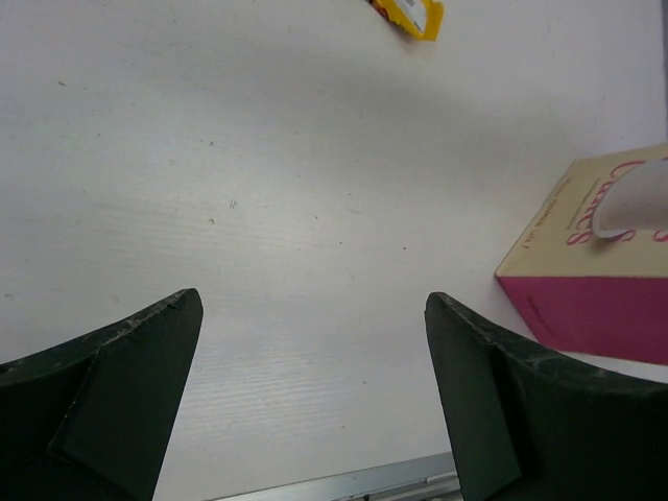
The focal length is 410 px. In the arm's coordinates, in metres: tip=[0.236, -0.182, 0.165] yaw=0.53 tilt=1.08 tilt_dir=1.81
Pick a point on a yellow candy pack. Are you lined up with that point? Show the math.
Yellow candy pack: at (419, 16)
Going straight down, the gripper lands at: (212, 301)
Error right in the image ≈ 0.163 m
Error up in the image ≈ 0.254 m
Image right, in the arm's axes = (cos(yaw), sin(yaw)) = (cos(0.53), sin(0.53)) = (0.863, 0.506)
Image up, in the arm's axes = (-sin(yaw), cos(yaw)) = (-0.506, 0.863)
Move = error right · image right + error up · image up = 0.163 · (0.863, 0.506) + 0.254 · (-0.506, 0.863) = (0.012, 0.302) m
Target = tip + move = (0.236, -0.182) + (0.012, 0.302) = (0.248, 0.120) m
Length of the move = √(0.012² + 0.302²) = 0.302 m
Lined up (within 0.02 m)? 0.302 ≥ 0.02, so no
